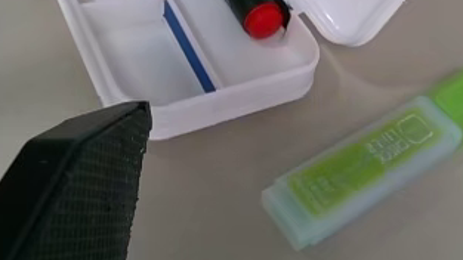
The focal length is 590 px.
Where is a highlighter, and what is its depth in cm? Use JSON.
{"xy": [385, 158], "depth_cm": 21.0}
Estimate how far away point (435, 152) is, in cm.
21.9
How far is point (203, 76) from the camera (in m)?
0.240
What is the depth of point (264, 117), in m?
0.234
